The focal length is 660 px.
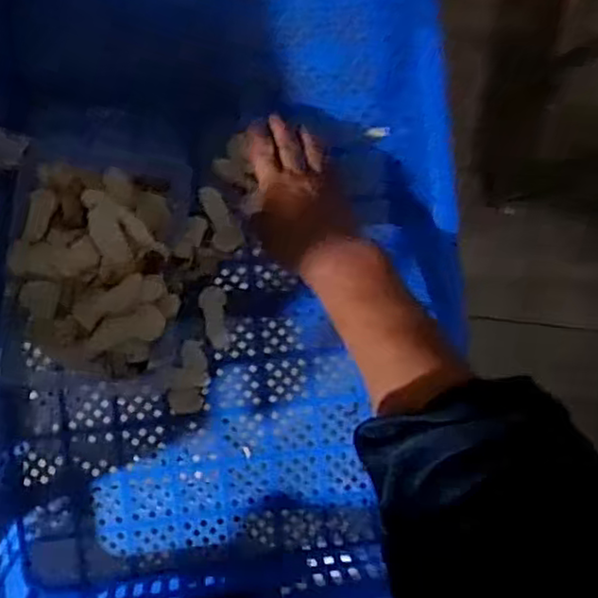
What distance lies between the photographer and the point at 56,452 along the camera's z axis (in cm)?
58.8

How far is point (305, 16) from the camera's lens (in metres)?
0.60

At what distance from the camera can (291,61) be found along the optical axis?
607mm

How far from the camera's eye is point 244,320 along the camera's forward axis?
2.000ft

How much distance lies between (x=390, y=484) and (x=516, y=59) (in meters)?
0.92

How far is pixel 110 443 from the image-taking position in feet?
1.96

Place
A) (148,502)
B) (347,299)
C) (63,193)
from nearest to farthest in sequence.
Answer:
(347,299), (63,193), (148,502)

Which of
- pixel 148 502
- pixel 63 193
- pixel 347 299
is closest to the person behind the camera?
pixel 347 299

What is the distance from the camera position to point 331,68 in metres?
0.61

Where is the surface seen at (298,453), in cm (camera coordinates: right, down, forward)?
(-0.1, 14.4, 61.9)

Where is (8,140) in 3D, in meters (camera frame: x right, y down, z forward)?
(-0.246, -0.134, 0.547)

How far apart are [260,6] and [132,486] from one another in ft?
1.46

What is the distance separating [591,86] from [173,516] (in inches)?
40.31

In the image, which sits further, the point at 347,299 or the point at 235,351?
the point at 235,351

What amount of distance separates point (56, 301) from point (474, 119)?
0.85 m

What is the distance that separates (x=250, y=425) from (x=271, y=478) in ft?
0.18

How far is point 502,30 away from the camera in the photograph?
3.608ft

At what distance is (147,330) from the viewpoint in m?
0.56

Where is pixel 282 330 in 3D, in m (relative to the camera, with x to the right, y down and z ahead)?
(-0.015, 0.029, 0.616)

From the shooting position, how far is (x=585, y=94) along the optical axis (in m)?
1.19

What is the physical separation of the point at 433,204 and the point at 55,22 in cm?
36.3

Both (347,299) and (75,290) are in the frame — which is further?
(75,290)

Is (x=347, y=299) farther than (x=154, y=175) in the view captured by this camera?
No
